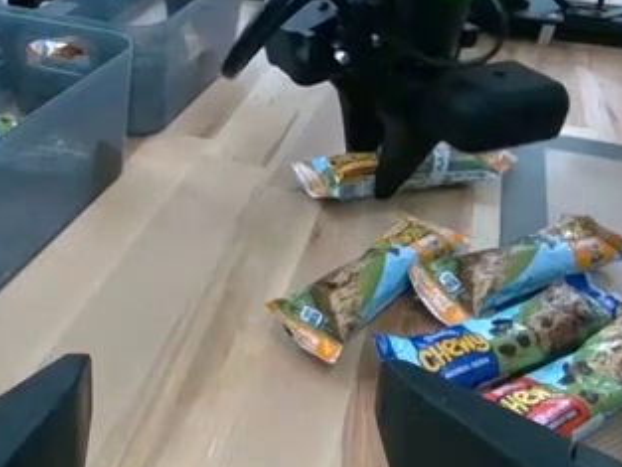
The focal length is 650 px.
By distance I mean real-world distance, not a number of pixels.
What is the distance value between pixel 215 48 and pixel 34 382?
485 millimetres

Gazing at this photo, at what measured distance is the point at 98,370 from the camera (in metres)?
0.27

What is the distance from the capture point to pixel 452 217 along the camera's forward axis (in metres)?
0.41

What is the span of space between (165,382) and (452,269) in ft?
0.51

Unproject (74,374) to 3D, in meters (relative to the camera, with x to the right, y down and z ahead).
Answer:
(-0.035, 0.021, 0.090)

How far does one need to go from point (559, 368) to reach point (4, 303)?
0.26 metres

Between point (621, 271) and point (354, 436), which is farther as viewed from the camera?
point (621, 271)

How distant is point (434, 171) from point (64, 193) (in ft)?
0.74

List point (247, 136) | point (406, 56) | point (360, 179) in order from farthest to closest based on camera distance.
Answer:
point (247, 136) > point (360, 179) > point (406, 56)

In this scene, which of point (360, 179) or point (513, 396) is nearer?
point (513, 396)

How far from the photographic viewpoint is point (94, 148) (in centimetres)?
36.1

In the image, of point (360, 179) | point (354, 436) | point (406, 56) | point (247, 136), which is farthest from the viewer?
point (247, 136)

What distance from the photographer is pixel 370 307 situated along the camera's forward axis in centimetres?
31.6

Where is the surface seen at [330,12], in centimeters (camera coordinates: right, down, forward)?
(0.8, -10.8, 33.1)

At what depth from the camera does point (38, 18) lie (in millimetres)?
402

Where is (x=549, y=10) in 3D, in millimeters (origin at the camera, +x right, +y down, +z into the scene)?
(231, -220, 712)

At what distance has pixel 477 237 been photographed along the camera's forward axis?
39.9 centimetres

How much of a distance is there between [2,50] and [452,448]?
0.44 metres

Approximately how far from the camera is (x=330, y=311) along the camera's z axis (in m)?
0.30

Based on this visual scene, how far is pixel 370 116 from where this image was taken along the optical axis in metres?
0.42

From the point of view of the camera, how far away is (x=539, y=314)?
316 mm

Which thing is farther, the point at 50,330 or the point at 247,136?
the point at 247,136

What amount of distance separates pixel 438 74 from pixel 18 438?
0.31 m
